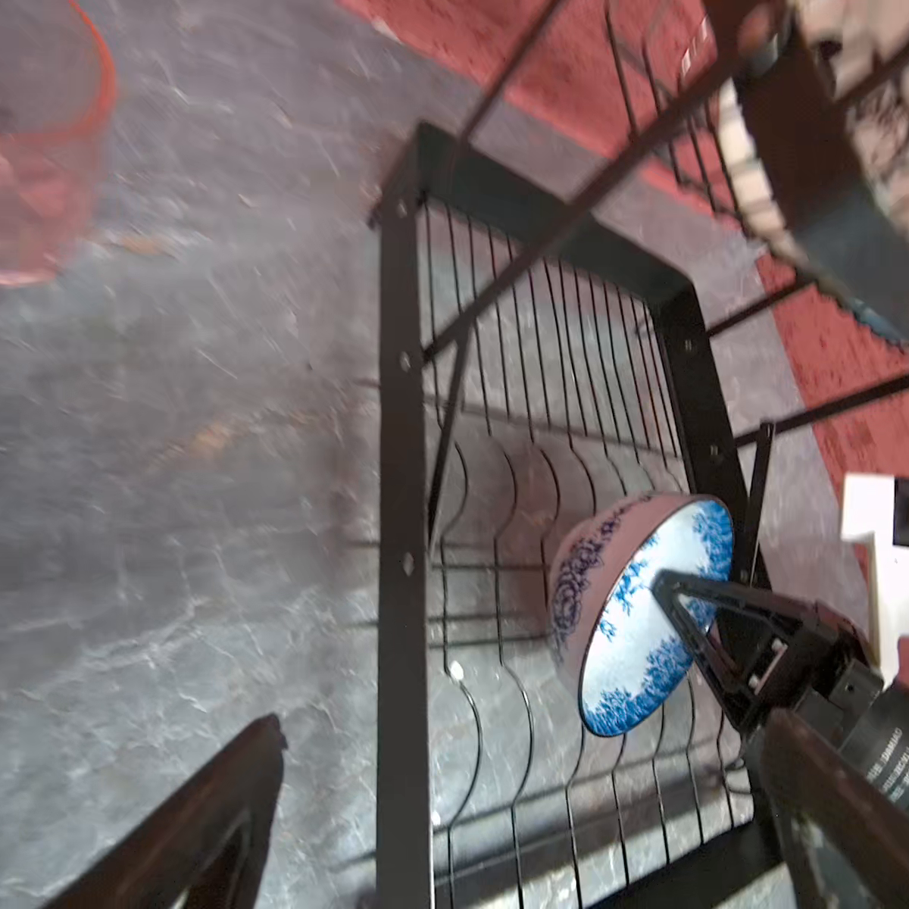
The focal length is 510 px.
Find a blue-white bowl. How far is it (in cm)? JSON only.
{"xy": [621, 654], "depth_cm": 27.4}
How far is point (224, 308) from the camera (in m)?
0.27
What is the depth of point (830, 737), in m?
0.21
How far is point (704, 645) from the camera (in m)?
0.27
